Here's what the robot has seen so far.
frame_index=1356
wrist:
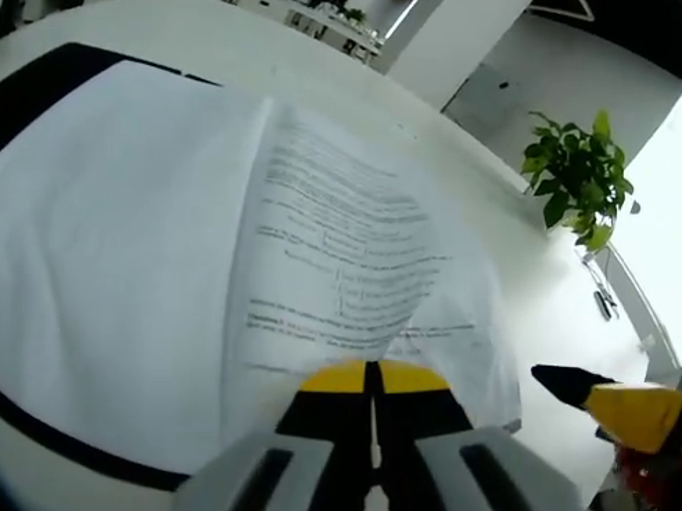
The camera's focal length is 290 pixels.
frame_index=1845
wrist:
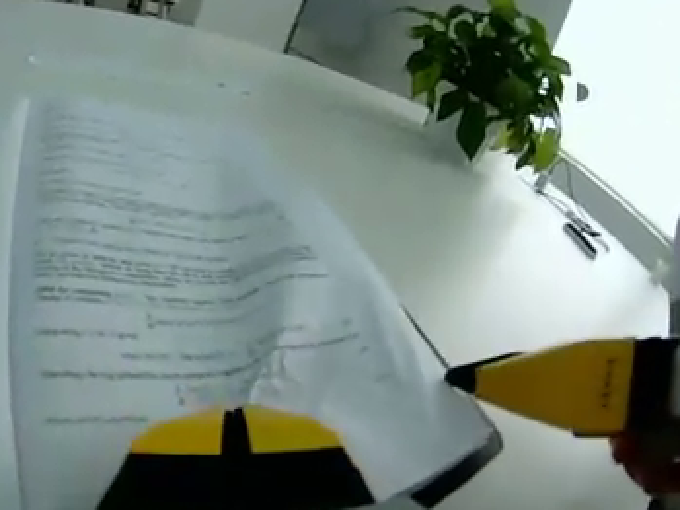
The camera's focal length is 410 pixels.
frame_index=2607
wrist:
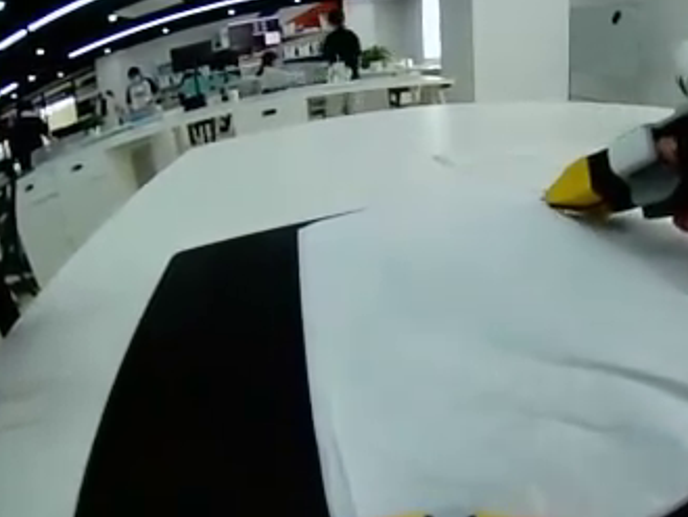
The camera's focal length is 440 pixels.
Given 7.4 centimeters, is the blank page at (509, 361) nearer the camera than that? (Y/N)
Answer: N
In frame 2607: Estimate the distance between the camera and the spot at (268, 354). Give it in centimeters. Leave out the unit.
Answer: 21.0
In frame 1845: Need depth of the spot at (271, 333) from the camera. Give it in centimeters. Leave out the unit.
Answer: 15.7
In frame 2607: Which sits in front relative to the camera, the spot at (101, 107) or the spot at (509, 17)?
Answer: spot at (509, 17)
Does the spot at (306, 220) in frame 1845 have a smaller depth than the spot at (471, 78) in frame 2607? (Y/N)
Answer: Y
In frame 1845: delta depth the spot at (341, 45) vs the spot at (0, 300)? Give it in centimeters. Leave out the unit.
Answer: 296.3
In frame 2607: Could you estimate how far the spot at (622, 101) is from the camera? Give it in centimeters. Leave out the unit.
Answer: 273.9
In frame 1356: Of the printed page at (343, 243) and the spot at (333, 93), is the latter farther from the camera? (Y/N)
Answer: Y
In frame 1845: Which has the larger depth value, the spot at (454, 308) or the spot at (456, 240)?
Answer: spot at (456, 240)
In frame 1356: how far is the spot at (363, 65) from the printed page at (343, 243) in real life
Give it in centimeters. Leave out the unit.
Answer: 90.2
